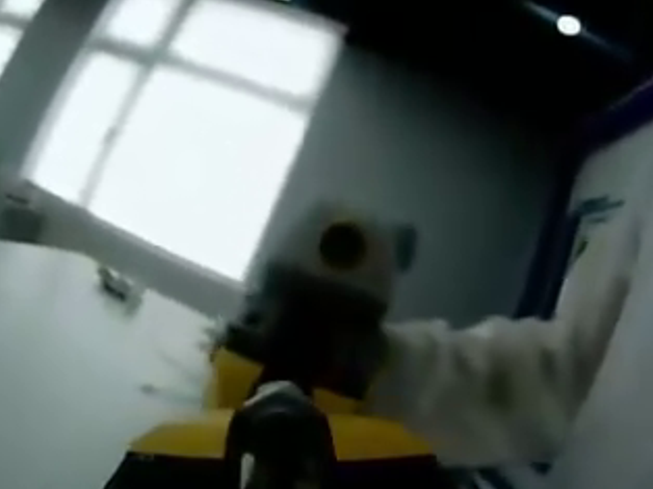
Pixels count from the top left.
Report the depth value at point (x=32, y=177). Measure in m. 2.43 m
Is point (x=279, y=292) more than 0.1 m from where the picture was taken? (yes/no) Yes
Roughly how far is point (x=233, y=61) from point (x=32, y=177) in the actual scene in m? 1.56 m
